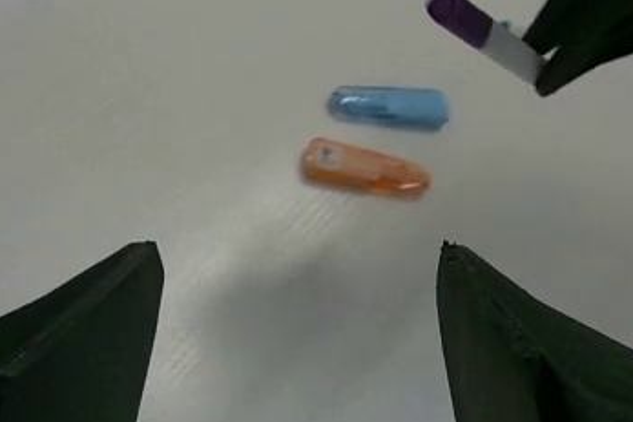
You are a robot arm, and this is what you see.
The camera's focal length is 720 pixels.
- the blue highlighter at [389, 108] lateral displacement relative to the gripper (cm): 5.3 right
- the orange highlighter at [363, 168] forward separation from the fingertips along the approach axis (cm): 21.4
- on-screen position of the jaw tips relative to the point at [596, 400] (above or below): above
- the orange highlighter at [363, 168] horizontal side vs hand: right
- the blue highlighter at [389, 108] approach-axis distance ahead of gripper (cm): 26.3
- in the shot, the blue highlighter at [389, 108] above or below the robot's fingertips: above
